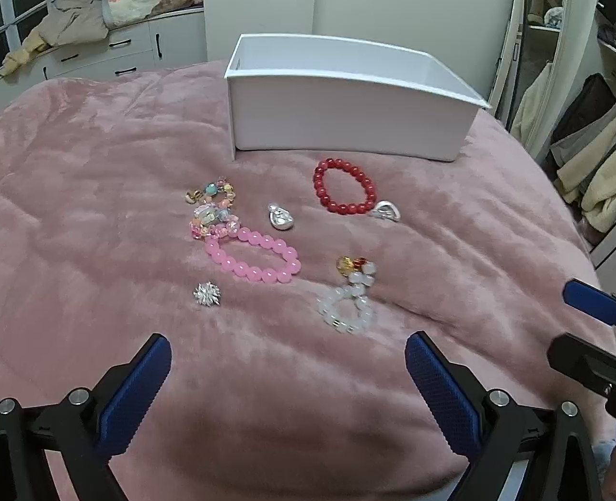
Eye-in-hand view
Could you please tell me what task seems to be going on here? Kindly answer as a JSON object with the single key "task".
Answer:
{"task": "picking up jewellery from the bed, possibly to put it in the box"}
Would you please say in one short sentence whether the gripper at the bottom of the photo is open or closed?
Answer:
The gripper is open.
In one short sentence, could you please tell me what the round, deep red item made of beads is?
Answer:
It is a beaded bracelet.
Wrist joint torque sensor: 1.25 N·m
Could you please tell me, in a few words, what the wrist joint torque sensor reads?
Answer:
1.25 N·m
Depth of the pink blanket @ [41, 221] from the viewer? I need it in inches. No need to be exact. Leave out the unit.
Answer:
9
